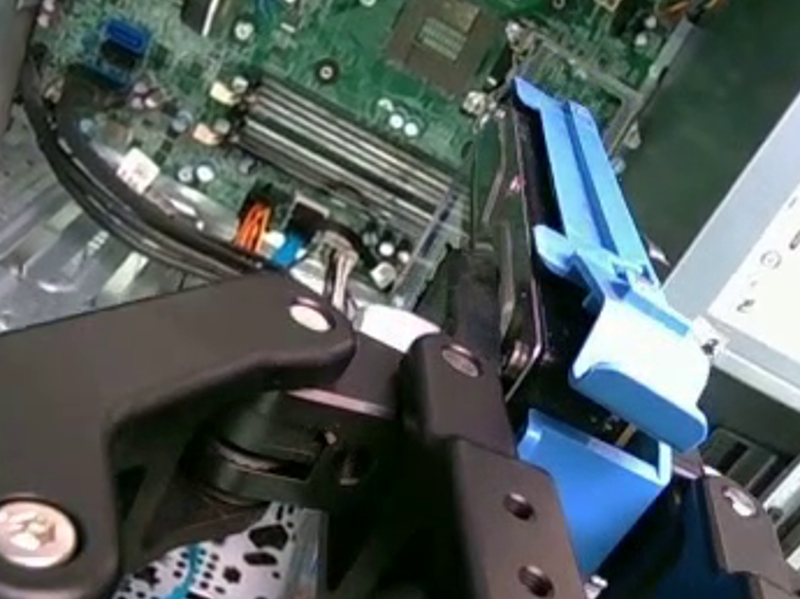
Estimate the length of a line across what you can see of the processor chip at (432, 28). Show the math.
Real size: about 4.1 cm
Edges: (402, 13), (489, 57)
Size in the image = sqrt((489 - 402)^2 + (57 - 13)^2) = 97 px
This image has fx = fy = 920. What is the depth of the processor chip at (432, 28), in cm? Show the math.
Depth = focal length * real size / size in the image = 920 * 4.1 / 97 = 38.9 cm
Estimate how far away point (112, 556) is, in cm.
6.8
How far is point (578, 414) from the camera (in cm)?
13.2
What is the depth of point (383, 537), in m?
0.10
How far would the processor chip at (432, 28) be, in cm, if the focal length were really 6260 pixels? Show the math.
Depth = focal length * real size / size in the image = 6260 * 4.1 / 97 = 264.6 cm
